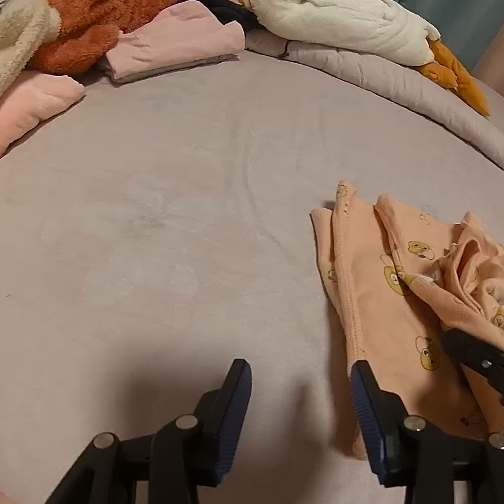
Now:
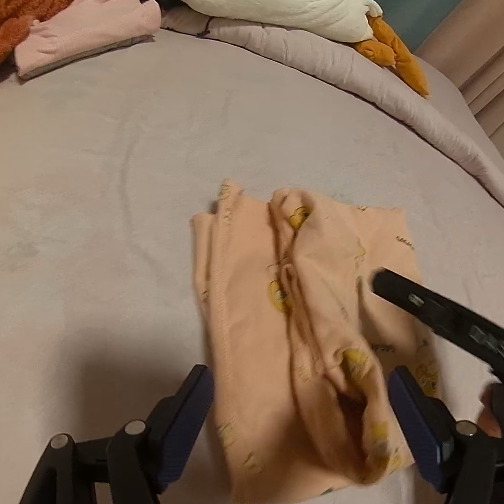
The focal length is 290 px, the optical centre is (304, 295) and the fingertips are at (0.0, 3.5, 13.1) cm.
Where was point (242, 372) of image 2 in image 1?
[370, 331]
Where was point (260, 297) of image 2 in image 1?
[379, 277]
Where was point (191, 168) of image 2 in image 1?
[302, 172]
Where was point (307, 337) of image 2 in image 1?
[424, 311]
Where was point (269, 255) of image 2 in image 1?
[380, 247]
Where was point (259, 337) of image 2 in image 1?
[382, 307]
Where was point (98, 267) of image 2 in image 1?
[229, 243]
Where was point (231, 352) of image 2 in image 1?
[360, 315]
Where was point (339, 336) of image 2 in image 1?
[460, 312]
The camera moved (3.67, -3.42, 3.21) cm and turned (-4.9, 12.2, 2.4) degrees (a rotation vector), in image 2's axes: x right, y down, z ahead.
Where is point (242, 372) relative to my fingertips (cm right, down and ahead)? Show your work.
In image 1: (370, 331)
Lens distortion: small
Without the rotation = (370, 331) rotated by (4.9, -12.2, -2.4) degrees = (308, 304)
Disparity in y = 304 - 372 = -68 px
Pixels from centre = 304 - 295 = 9 px
Depth = (focal length × move down - pixels from centre × move ahead) / disparity = (290 × (-3.42) - 9 × 3.21) / (-68) = (-991.8 - 28.89) / (-68) = -1020.69 / (-68) = 15.0 cm
Right of the camera ≈ -3.4 cm
Down from the camera ≈ 4.2 cm
From the fingertips = (right, down, depth) - fingertips = (-3.4, 4.2, 15.0) - (0.0, 3.5, 13.1) = (-3.4, 0.7, 1.9) cm
Between the fingers? no
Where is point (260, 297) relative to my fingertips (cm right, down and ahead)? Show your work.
In image 1: (379, 277)
Lens distortion: small
Without the rotation = (379, 277) rotated by (4.9, -12.2, -2.4) degrees = (315, 251)
Disparity in x = 315 - 260 = 55 px
Pixels from centre = 315 - 304 = 11 px
Depth = (focal length × move right - pixels from centre × move ahead) / disparity = (290 × 3.67 - 11 × 3.21) / 55 = (1064.3 - 35.31) / 55 = 1028.99 / 55 = 18.7 cm
Right of the camera = (x - centre x) × depth / focal length = (260 - 304) × 18.7 / 290 = -2.8 cm
Down from the camera = (y - centre y) × depth / focal length = (297 - 295) × 18.7 / 290 = 0.1 cm
From the fingertips = (right, down, depth) - fingertips = (-2.8, 0.1, 18.7) - (0.0, 3.5, 13.1) = (-2.8, -3.4, 5.6) cm
Between the fingers? no
